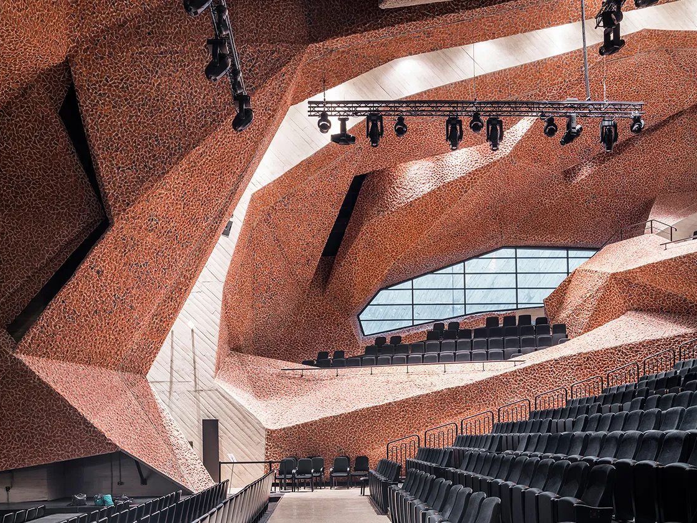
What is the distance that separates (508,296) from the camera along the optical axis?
72.4ft

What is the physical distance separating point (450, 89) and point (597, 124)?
5.04 metres

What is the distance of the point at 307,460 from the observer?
49.8ft

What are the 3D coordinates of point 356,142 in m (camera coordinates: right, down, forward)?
(0.18, -2.54, 15.72)

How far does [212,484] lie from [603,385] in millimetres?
8219

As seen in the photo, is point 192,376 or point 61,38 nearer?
point 61,38

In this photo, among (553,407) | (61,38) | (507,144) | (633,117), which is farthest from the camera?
(507,144)

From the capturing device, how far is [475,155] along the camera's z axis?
1846cm

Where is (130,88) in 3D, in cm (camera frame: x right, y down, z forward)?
(-258, -205, 869)

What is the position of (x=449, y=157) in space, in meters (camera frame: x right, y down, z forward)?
(2.58, -2.66, 18.82)

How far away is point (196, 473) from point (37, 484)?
7.53 feet

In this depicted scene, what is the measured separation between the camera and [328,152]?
50.2ft

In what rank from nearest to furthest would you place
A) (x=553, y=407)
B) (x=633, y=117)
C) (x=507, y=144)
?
(x=633, y=117), (x=553, y=407), (x=507, y=144)

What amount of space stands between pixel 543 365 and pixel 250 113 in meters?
9.68

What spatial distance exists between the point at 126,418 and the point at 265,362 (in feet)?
26.0

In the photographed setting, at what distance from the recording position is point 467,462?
898 centimetres

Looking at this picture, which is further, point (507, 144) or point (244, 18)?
point (507, 144)

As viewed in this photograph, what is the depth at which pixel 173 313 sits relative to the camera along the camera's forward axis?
1135 centimetres

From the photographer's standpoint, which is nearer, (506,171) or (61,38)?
(61,38)

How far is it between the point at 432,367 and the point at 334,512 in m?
7.05

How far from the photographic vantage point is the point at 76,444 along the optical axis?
924 cm

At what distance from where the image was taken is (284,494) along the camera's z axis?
14.0 m

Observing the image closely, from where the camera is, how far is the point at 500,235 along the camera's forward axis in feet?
72.1
